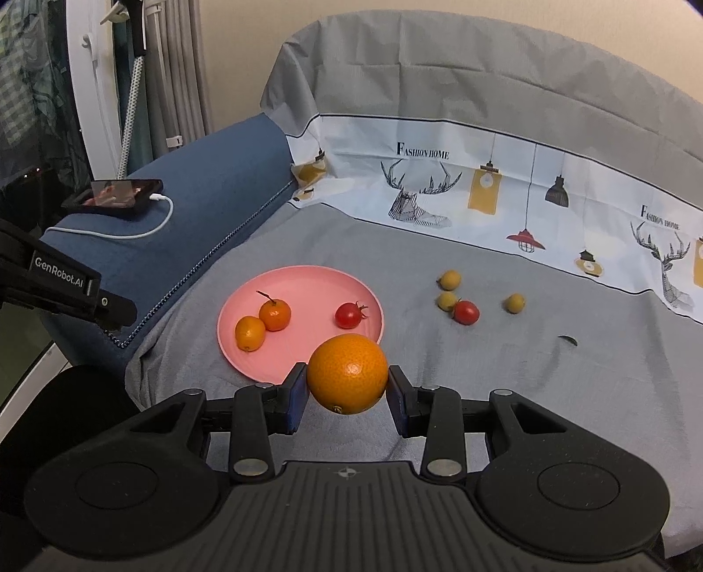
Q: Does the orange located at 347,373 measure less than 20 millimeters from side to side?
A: No.
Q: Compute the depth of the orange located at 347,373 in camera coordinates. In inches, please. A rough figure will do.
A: ~5 inches.
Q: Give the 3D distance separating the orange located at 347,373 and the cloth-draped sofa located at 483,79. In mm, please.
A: ~677 millimeters.
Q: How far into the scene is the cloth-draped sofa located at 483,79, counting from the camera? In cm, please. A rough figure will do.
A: ~53 centimeters.
